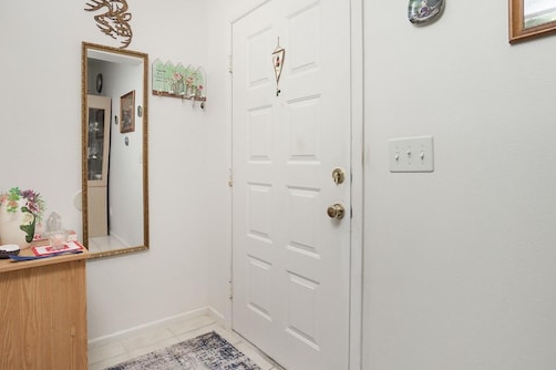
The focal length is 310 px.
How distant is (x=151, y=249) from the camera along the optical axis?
2.10m

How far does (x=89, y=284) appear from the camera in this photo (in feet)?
6.06

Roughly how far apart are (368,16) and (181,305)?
7.02 ft

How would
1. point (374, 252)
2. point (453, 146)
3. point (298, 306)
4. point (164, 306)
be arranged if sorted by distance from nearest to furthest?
1. point (453, 146)
2. point (374, 252)
3. point (298, 306)
4. point (164, 306)

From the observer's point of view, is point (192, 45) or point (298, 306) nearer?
point (298, 306)

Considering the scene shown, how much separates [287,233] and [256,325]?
66cm

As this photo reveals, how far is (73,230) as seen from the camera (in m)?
1.73

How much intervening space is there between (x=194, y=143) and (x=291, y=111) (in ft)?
3.05

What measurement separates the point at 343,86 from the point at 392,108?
250 millimetres

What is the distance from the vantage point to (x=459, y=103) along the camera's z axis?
111cm

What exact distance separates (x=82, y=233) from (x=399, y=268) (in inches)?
67.5

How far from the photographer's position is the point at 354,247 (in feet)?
4.66

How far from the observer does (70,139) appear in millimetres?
1700

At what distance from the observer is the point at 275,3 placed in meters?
1.69

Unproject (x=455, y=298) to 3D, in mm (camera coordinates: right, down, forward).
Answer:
(610, 390, 1164)

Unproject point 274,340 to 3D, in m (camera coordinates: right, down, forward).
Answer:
(-0.03, 0.88, 1.84)

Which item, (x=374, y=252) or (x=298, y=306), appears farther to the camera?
(x=298, y=306)

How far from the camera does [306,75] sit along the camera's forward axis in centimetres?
155

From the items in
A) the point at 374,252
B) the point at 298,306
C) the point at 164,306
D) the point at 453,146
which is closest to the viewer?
the point at 453,146

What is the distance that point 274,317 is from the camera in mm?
1831

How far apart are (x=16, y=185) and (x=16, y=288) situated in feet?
2.18

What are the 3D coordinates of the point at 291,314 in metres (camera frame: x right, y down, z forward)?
(0.07, 0.69, 1.73)
